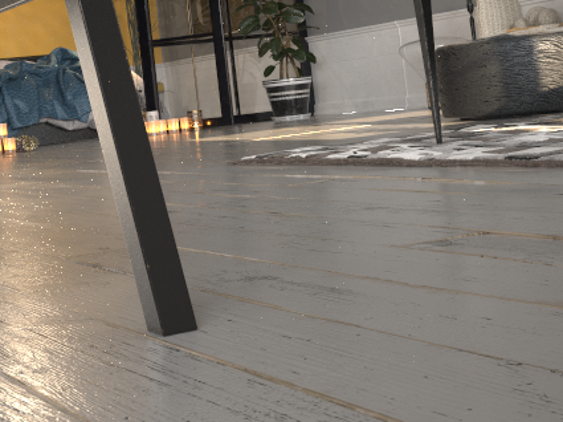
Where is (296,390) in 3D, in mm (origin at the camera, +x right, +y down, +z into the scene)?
(10, 133, 924)

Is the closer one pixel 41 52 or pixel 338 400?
pixel 338 400

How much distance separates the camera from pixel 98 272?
167 centimetres

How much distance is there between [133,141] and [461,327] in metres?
0.36

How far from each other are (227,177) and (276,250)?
1616 mm

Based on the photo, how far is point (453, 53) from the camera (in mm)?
5117

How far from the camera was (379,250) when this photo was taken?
1606mm

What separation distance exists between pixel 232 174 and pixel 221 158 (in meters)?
0.85

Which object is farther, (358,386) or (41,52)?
(41,52)

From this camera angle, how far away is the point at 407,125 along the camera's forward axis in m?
5.42

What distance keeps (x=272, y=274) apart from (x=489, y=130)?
2440 millimetres

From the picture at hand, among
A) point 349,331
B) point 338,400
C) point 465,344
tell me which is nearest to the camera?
point 338,400

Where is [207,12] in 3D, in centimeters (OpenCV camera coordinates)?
(-51, -138, 816)

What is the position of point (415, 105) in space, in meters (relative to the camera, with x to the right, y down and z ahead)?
(0.89, -0.71, 7.94)

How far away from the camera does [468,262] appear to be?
1.44m

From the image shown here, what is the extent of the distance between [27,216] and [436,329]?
172 centimetres

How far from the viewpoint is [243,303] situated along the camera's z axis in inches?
51.6

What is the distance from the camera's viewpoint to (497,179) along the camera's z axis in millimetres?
2428

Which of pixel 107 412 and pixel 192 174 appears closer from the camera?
pixel 107 412

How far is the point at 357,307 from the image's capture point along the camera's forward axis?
1230 millimetres

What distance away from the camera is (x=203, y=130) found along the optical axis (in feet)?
26.1

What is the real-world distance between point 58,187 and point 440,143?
1.17m

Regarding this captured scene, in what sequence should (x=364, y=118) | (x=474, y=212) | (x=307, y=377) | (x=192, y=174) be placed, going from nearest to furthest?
(x=307, y=377) < (x=474, y=212) < (x=192, y=174) < (x=364, y=118)
